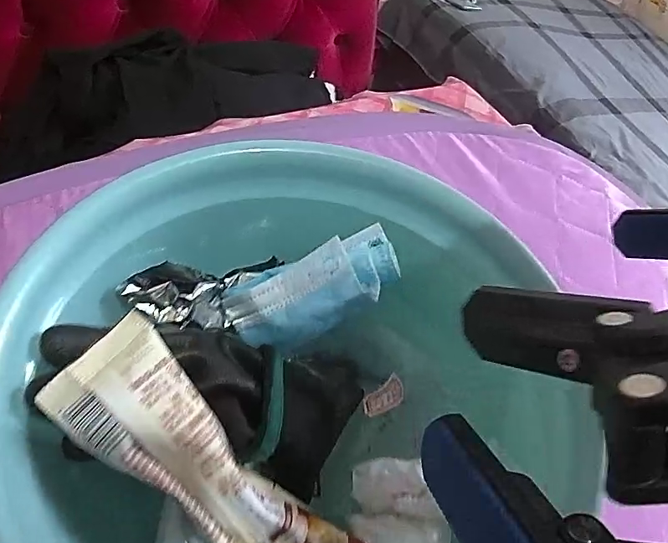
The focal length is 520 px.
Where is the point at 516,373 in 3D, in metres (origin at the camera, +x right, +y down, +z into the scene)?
(0.094, 0.050, 0.246)

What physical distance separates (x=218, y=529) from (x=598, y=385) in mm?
157

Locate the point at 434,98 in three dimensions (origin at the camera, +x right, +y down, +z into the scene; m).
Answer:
(0.116, -0.185, 0.537)

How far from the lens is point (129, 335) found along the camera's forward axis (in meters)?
0.194

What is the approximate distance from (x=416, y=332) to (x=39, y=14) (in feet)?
2.692

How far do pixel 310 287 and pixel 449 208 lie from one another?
0.288ft

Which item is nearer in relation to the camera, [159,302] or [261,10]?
[159,302]

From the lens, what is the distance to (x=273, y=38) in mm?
940

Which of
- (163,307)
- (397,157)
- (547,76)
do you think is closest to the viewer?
(163,307)

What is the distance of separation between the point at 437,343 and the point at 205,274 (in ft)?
0.434

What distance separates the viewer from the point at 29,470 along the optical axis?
16.2cm

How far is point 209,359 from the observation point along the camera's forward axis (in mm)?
217

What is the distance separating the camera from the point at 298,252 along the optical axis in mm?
292

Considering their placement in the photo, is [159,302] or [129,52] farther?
[129,52]

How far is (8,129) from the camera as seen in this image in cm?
66.9

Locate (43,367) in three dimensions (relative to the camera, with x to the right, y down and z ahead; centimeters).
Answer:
(-12.0, 4.1, 18.7)

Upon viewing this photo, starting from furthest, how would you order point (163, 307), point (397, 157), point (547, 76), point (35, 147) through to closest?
point (547, 76) > point (35, 147) > point (397, 157) > point (163, 307)

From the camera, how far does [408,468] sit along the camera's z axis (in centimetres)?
20.3

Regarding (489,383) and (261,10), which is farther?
(261,10)

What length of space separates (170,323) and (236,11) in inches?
32.71

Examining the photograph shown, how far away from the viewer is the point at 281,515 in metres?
0.190

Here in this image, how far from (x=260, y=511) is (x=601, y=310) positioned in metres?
0.147

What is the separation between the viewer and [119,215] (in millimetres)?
232
